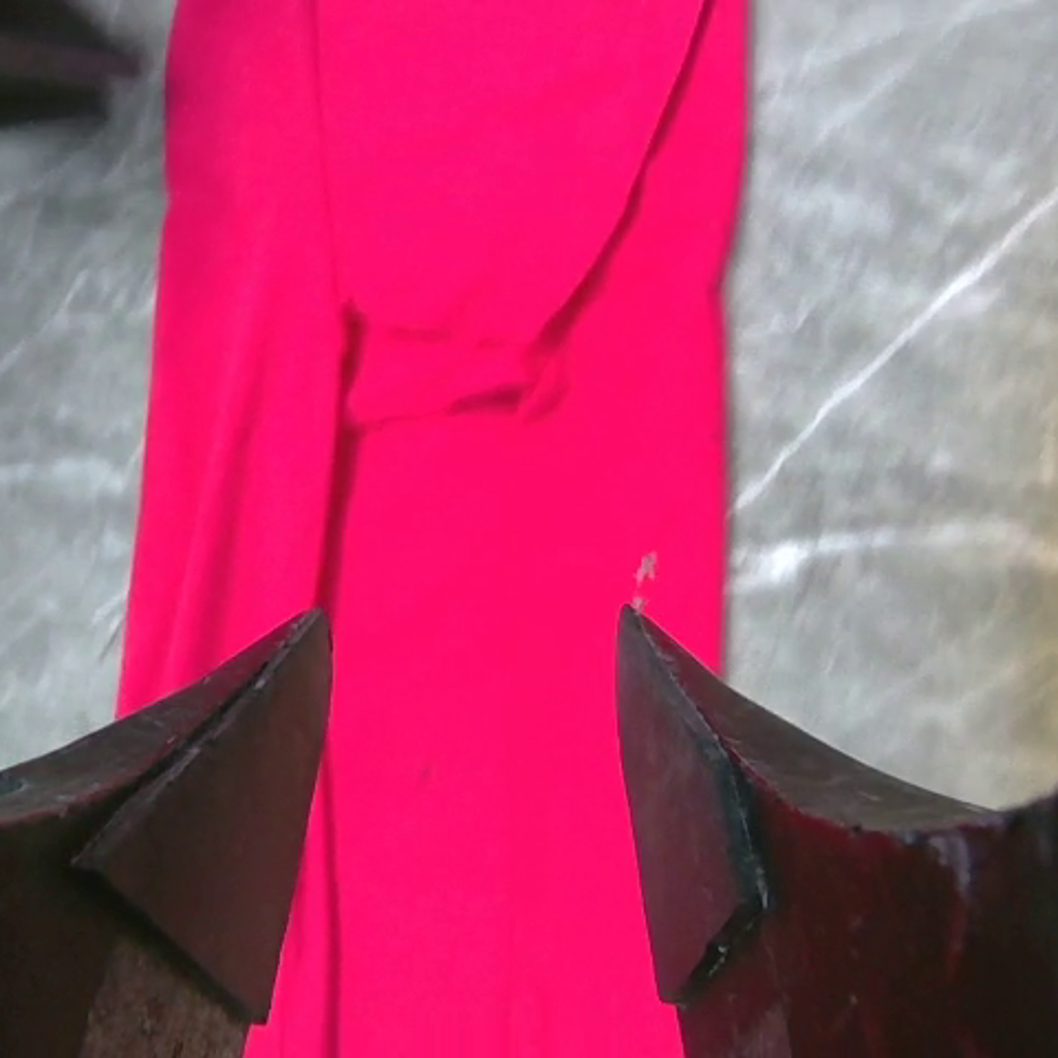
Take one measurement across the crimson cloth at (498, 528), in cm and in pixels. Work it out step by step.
Real size ≈ 25.1 cm
Opposite edges: (142, 511), (723, 539)
Size in pixels = √((723 − 142)² + (539 − 511)²) = 582 px
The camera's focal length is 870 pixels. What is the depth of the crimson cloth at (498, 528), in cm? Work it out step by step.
Depth = focal length × real size / size in pixels = 870 × 25.1 / 582 = 37.5 cm
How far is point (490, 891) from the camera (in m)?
0.34
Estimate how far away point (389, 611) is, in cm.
35.9
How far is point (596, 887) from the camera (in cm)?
33.0
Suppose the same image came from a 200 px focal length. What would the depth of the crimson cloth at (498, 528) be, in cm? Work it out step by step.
Depth = focal length × real size / size in pixels = 200 × 25.1 / 582 = 8.6 cm
